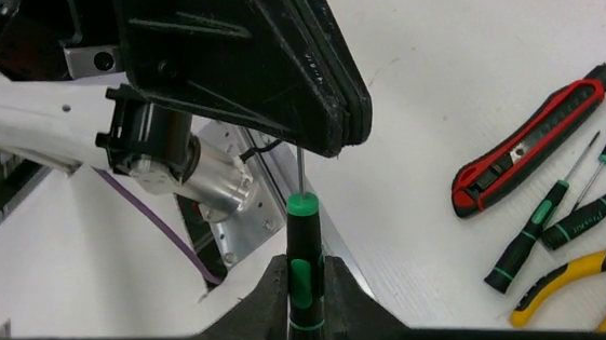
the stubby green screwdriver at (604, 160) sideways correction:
22.1 cm to the right.
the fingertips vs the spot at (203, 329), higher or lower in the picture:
Higher.
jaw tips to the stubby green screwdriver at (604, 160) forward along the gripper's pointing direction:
14.7 cm.
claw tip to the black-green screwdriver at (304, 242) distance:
1.5 cm.
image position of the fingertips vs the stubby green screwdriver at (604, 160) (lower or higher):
Lower.
